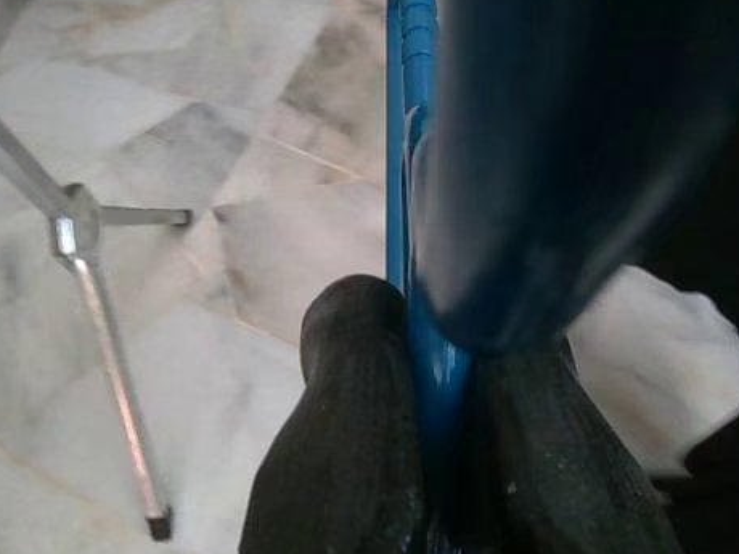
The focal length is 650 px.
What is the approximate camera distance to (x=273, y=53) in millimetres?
1193

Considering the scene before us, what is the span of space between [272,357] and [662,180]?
83.2cm

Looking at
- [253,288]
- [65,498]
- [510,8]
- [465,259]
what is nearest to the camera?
[510,8]

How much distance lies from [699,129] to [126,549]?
826 millimetres

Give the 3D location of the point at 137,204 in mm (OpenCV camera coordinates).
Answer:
(-362, -112, 1005)

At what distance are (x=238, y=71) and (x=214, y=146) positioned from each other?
18.6cm

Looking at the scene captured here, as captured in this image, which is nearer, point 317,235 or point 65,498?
point 65,498

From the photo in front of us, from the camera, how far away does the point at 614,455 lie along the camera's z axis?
67mm

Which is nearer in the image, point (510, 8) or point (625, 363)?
point (510, 8)

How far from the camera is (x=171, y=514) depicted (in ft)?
2.507

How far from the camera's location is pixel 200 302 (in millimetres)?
916

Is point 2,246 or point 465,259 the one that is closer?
point 465,259

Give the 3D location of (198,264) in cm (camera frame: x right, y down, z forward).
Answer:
(-25.2, -1.8, 95.0)

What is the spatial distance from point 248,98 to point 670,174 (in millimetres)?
1134

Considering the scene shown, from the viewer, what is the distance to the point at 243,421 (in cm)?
82.6

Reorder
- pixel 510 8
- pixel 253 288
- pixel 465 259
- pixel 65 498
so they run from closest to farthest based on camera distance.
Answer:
pixel 510 8 → pixel 465 259 → pixel 65 498 → pixel 253 288

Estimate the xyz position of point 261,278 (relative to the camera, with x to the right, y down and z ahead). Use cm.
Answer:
(-15.8, 0.4, 93.7)

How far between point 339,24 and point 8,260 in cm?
72.2

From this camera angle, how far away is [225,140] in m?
1.078

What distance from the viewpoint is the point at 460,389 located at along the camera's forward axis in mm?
75

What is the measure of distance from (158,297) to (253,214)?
192 mm

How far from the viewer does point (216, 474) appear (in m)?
0.790

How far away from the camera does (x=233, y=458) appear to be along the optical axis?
801mm
